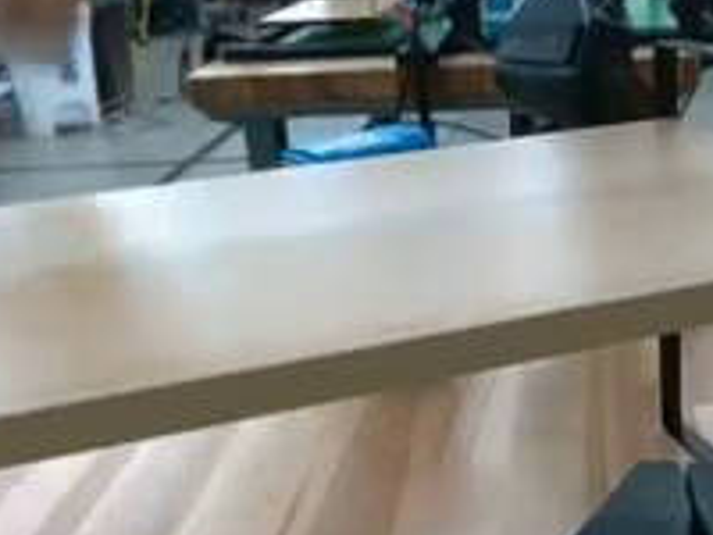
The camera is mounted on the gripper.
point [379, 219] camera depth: 380 mm
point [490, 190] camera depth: 403 mm
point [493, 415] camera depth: 571 mm
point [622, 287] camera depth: 295 mm
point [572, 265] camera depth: 316 mm
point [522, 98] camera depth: 725 mm
